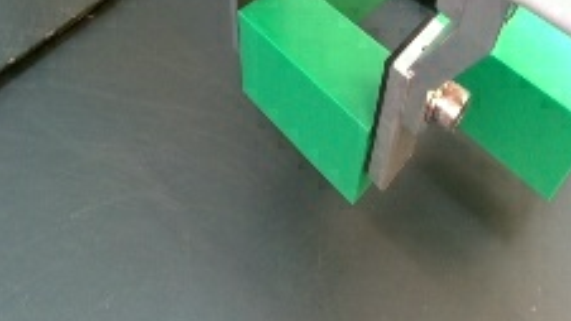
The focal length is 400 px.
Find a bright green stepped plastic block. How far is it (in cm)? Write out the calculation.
Pixel: (309, 64)
Endpoints: (241, 23), (381, 45)
Apparent size = sqrt((381 - 241)^2 + (45 - 23)^2) = 142 px
Physical size: about 5.5 cm
Distance = focal length * physical size / apparent size = 400 * 5.5 / 142 = 15.5 cm
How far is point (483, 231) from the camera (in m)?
0.174
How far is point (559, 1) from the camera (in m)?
0.062
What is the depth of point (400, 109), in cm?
11.6
